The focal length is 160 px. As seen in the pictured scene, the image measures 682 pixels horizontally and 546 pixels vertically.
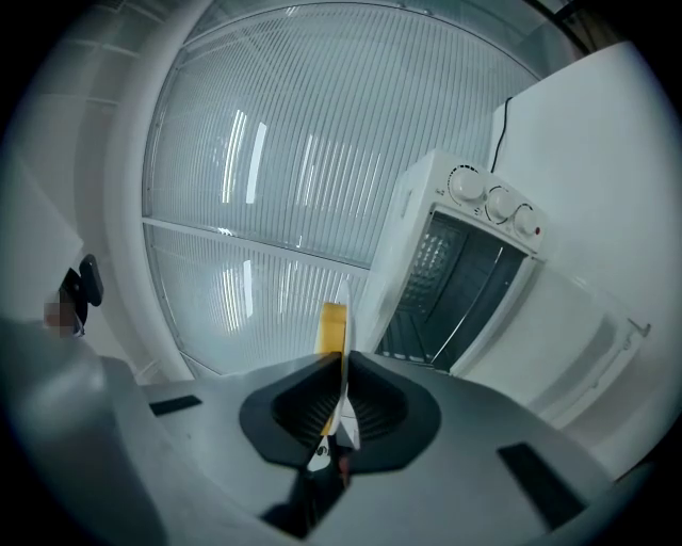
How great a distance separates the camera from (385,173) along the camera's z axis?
16.27 inches

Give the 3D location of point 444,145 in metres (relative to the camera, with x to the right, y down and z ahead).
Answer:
(0.299, -0.378, 0.356)

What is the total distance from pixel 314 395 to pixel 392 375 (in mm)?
43

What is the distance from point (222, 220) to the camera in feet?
1.681

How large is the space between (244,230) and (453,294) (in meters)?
0.698

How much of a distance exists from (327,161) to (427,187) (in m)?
0.368

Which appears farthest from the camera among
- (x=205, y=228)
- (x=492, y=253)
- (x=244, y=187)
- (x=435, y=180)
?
(x=205, y=228)

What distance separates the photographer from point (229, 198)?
0.481 m

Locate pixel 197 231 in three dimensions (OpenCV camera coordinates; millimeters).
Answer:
(-615, -173, 529)

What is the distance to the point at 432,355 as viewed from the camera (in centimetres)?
34.7

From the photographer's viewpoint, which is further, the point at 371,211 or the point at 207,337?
the point at 207,337

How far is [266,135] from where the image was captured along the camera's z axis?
1.295 ft

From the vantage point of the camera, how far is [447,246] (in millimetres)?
421

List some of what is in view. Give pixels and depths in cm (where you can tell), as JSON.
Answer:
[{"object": "toast", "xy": [333, 326]}, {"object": "microwave", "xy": [457, 271], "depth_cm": 38.1}]

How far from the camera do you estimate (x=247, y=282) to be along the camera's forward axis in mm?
593

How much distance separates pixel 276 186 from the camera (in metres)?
0.458

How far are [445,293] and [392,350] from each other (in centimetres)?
22.3

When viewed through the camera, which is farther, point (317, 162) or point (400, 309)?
point (400, 309)
